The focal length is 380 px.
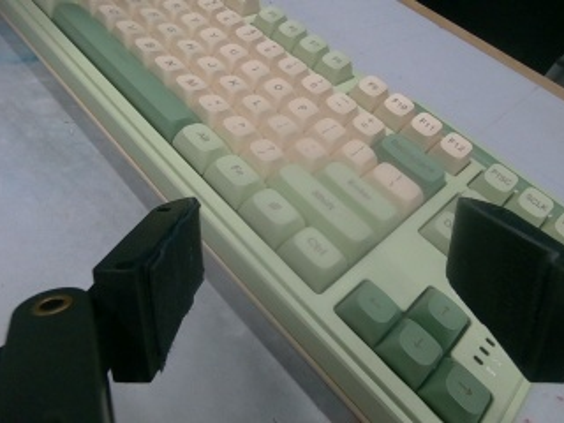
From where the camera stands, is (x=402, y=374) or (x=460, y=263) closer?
(x=460, y=263)

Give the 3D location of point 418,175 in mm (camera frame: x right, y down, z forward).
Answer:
(64, -17, 178)

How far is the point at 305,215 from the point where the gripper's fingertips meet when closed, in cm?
4.6

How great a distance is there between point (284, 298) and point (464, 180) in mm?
116

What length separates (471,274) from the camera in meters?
0.090

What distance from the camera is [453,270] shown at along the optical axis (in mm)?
97

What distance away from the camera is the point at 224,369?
13.6 cm

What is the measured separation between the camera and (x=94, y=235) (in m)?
0.159

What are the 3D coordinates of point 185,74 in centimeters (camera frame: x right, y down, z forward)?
(-4.9, -7.1, 19.9)

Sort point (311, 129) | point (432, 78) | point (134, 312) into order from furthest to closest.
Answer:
point (432, 78) → point (311, 129) → point (134, 312)

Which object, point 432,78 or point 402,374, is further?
point 432,78

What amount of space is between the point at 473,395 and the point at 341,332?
46 millimetres

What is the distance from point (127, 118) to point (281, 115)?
0.072m

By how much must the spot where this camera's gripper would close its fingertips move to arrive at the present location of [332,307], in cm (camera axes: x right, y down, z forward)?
(0.5, 2.8, 2.5)

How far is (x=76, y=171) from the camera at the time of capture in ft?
0.583

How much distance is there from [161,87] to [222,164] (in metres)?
0.059

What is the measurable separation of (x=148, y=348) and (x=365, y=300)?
83 millimetres

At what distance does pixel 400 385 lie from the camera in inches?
4.83

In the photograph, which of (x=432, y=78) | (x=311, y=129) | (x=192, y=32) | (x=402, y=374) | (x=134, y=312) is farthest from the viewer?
(x=432, y=78)

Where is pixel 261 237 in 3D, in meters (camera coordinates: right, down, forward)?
(-0.008, 0.010, 0.151)

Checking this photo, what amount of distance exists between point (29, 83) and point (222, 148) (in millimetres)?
125

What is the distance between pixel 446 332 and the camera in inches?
5.19

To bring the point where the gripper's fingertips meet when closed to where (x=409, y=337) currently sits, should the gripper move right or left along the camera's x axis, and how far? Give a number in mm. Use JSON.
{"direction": "right", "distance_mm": 30}

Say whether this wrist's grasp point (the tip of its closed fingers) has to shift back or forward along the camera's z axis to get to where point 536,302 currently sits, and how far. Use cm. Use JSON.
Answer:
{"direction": "back", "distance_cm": 4.2}

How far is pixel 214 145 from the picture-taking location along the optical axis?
0.167 metres

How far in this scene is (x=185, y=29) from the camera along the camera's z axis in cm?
22.7

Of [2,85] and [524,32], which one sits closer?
[2,85]
